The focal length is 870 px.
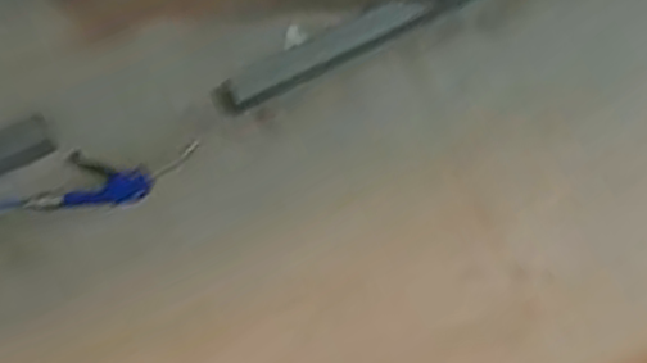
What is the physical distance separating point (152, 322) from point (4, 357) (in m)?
0.236

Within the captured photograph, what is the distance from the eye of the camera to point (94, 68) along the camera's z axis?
144.7cm

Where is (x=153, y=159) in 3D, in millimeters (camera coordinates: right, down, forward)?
(-282, -36, 1447)

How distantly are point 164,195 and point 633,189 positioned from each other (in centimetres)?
76.2

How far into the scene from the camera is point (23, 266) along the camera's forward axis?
1.435 meters

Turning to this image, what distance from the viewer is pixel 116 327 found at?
1406 millimetres

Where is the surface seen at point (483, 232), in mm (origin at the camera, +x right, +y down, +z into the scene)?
(259, 83, 1407)

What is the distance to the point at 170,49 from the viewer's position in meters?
1.481

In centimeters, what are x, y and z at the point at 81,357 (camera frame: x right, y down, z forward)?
(-38.7, 28.2, 139.5)

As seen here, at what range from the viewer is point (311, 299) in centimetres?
140.1

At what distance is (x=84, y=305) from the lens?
1.422 metres

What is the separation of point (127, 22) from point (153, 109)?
0.171m

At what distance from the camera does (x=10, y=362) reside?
138.7 cm

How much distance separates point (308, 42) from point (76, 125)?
0.409m

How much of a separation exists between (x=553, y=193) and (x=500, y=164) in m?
0.098

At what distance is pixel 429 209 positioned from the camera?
1.408 m

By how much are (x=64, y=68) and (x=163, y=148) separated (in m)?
0.212

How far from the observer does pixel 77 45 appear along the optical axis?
1460 mm
